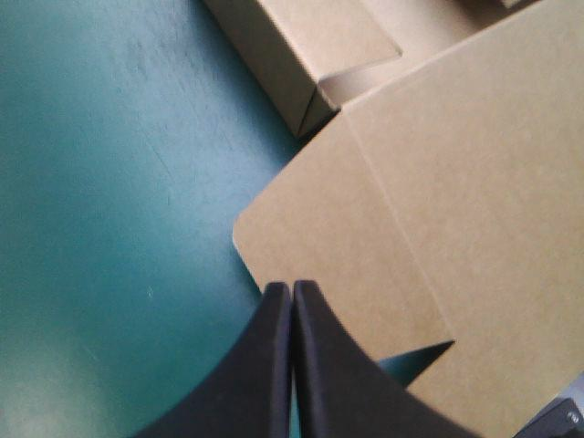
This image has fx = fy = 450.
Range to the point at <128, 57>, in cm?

~36 centimeters

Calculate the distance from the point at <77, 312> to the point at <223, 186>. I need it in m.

~0.13 meters

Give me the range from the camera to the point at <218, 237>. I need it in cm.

~34 centimeters

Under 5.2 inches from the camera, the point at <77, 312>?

nope

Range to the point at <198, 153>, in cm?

~35 centimeters

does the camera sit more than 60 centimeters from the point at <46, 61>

nope

